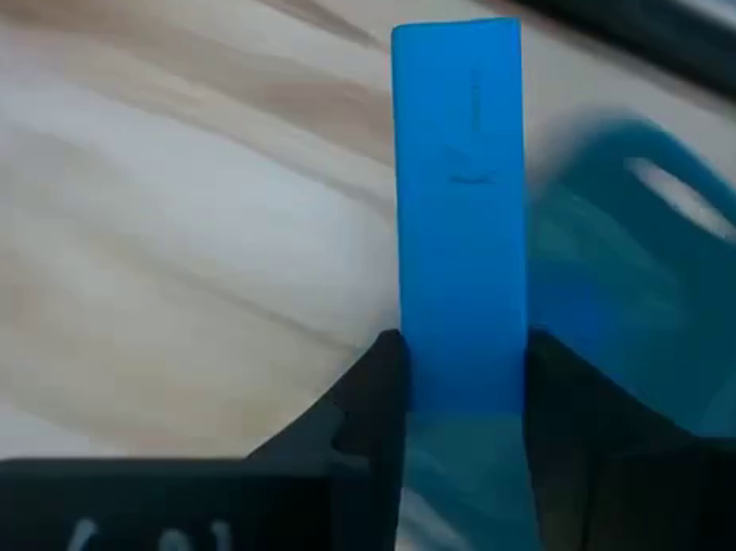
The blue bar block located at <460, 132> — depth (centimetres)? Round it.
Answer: 9 cm.
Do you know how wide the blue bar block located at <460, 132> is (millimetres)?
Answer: 23 mm.
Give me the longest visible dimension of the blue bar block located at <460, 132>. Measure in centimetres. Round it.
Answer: 7 cm.
